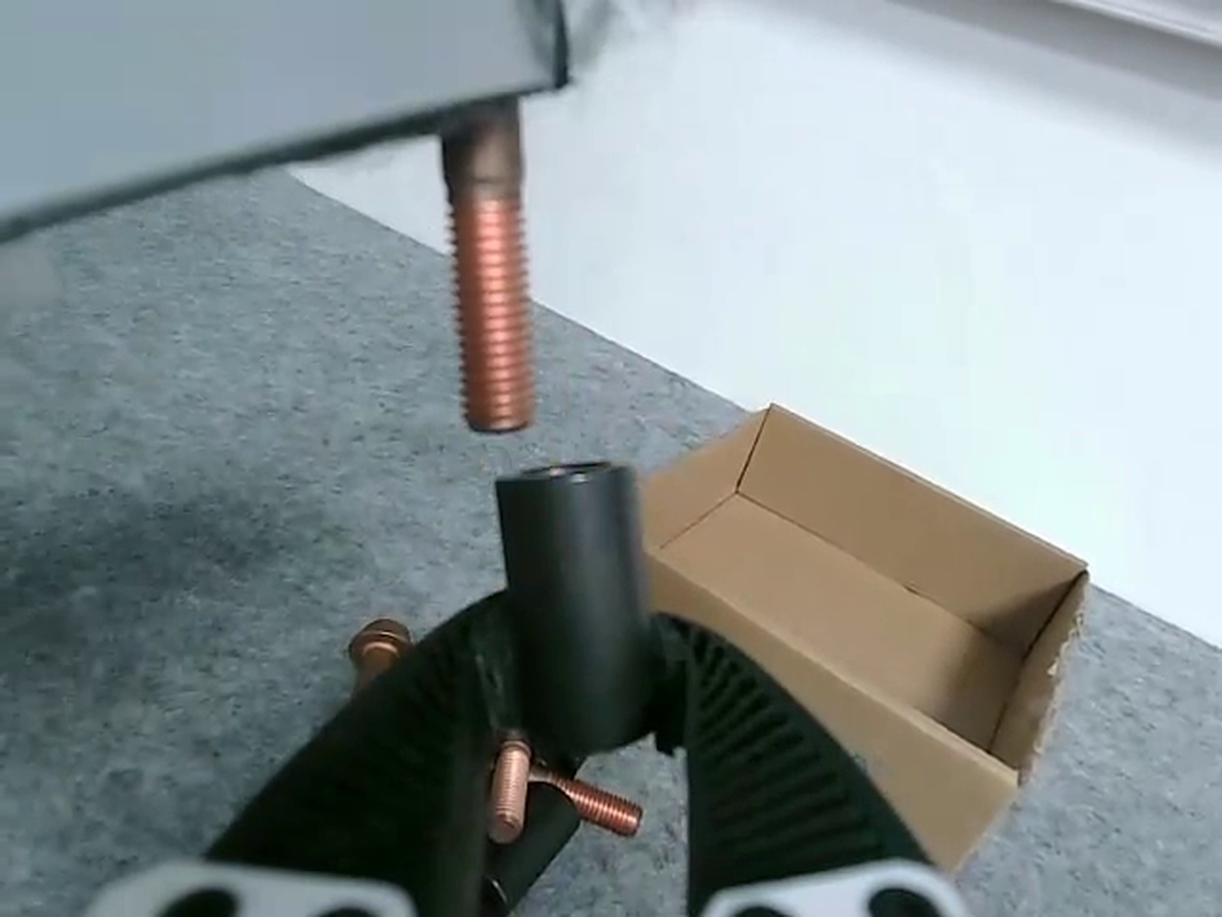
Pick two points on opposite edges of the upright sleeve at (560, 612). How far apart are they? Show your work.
Actual size ≈ 1.8 cm
Edges: (513, 618), (644, 604)
Apparent size = sqrt((644 - 513)^2 + (618 - 604)^2) = 132 px
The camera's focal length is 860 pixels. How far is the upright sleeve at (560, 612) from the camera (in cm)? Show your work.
Depth = focal length * actual size / apparent size = 860 * 1.8 / 132 = 11.7 cm
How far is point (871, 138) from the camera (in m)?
0.435
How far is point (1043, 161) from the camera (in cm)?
39.9
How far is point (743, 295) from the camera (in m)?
0.498
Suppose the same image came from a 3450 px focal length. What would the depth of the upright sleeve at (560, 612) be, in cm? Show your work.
Depth = focal length * actual size / apparent size = 3450 * 1.8 / 132 = 47.0 cm
